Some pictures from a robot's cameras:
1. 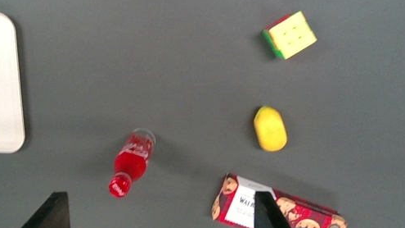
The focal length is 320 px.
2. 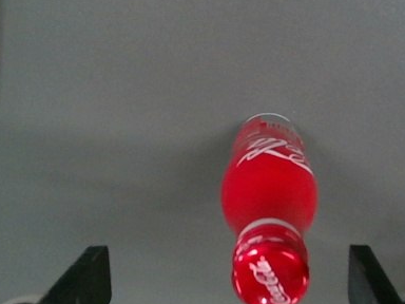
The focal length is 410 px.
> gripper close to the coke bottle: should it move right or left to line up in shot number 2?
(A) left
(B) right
(B)
